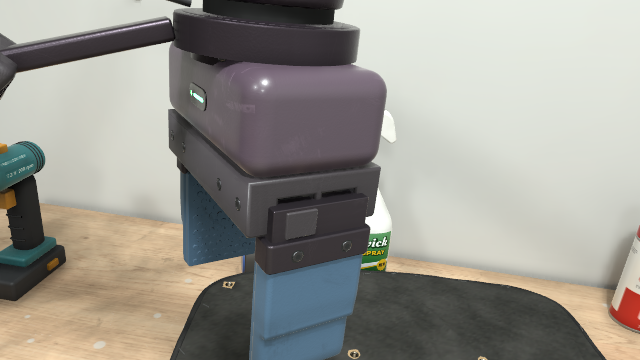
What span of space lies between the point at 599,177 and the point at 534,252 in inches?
5.93

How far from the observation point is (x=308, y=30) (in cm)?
15.6

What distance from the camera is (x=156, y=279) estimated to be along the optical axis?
0.702m

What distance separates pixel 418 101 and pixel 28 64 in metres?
0.618

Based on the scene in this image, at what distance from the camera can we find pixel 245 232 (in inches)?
6.20

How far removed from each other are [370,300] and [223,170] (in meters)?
0.458

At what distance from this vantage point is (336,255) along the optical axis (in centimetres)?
17.3

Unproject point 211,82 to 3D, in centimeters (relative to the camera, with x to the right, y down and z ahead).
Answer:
(-3.7, -3.4, 16.7)

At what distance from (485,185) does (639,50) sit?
0.270 meters

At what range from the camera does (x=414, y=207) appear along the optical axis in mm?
783

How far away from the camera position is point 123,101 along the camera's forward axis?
800 mm

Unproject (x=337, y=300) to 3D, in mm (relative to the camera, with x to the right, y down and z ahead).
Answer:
(7, 45, 183)

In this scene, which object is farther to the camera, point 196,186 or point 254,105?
point 196,186

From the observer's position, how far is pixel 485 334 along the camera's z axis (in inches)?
21.56

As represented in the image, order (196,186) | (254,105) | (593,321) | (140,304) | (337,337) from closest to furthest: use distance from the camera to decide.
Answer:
1. (254,105)
2. (337,337)
3. (196,186)
4. (140,304)
5. (593,321)

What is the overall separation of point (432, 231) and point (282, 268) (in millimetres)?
663

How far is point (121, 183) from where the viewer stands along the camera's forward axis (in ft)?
2.813

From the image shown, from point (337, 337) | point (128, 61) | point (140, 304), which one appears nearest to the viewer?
point (337, 337)

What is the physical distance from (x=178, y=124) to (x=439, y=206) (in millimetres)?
621

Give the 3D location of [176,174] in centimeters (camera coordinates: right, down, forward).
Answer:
(-24.6, -0.9, 83.3)

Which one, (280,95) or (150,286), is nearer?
(280,95)

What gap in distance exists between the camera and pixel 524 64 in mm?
679

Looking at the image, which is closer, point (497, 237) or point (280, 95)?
point (280, 95)
